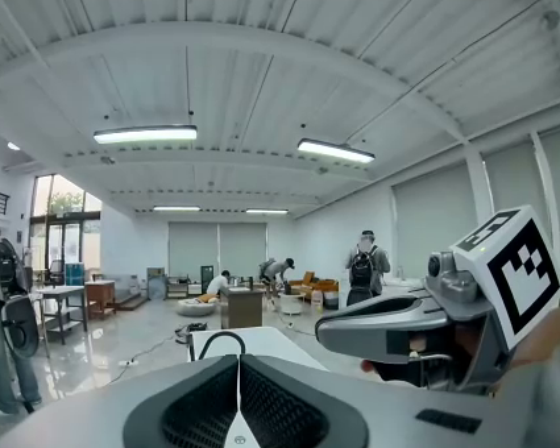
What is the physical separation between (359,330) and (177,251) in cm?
525.1

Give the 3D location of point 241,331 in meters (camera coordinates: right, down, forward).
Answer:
(-0.297, 0.905, 1.494)

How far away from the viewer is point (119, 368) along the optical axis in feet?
4.178

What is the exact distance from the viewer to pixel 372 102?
2.163 meters

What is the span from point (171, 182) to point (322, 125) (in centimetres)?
307.1

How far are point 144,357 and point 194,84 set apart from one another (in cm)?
306.2

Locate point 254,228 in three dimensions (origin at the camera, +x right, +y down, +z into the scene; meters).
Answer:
(-0.669, 0.118, 5.368)

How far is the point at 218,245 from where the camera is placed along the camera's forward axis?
4984mm

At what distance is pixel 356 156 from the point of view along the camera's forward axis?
2775 mm

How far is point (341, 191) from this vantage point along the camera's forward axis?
4767 millimetres

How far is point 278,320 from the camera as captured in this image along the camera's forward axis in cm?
352.1

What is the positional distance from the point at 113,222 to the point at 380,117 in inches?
235.80

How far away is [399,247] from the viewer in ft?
11.808

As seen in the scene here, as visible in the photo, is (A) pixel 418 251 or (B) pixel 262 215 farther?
(B) pixel 262 215

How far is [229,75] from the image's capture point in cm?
169.1

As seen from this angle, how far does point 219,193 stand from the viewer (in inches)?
179.62

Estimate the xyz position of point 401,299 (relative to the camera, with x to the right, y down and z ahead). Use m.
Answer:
(0.123, 0.070, 0.181)

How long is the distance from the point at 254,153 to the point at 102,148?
7.796 ft

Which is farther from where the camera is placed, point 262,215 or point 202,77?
point 262,215

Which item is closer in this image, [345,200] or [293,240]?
[345,200]

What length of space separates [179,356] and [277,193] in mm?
4114

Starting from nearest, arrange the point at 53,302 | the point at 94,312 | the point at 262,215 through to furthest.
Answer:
the point at 53,302, the point at 94,312, the point at 262,215

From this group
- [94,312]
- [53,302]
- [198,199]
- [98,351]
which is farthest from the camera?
[198,199]
